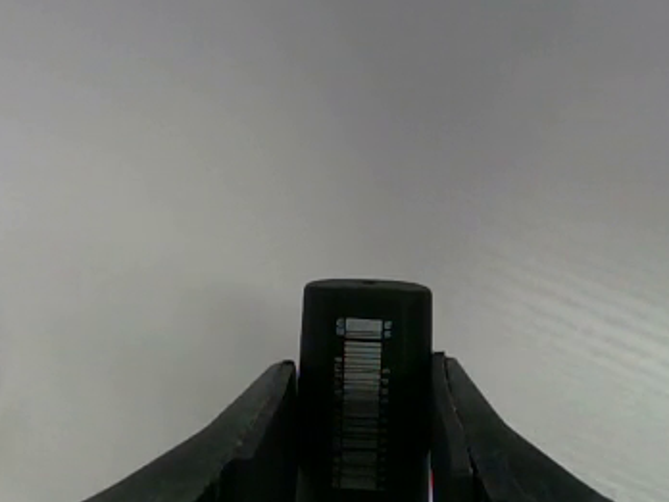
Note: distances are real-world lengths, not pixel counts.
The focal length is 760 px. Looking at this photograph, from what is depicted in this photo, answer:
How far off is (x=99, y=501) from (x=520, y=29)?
20.6 centimetres

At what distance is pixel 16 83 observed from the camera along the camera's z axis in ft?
0.862

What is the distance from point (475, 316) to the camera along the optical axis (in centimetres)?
23.5

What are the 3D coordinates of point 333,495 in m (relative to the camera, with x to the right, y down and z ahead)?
(0.000, 0.044, 0.135)

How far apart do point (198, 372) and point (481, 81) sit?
12.9cm

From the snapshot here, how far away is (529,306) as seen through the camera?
23.3 cm

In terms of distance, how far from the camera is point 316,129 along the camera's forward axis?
24.8 cm

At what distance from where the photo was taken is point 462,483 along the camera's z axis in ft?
0.279

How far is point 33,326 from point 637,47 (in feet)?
0.702

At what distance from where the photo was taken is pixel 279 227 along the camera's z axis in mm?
246

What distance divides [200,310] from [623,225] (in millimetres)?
136

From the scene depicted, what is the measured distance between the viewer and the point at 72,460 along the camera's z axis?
9.68 inches

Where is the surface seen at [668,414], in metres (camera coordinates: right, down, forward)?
(0.102, 0.050, 0.224)

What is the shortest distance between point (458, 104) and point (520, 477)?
175mm

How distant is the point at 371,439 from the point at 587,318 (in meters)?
0.120

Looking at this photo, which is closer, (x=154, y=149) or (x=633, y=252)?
(x=633, y=252)

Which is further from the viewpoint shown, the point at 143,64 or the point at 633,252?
the point at 143,64

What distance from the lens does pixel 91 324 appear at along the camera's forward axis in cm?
25.0

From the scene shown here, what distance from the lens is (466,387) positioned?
123 mm

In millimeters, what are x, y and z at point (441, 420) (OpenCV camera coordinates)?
(16, 25, 110)
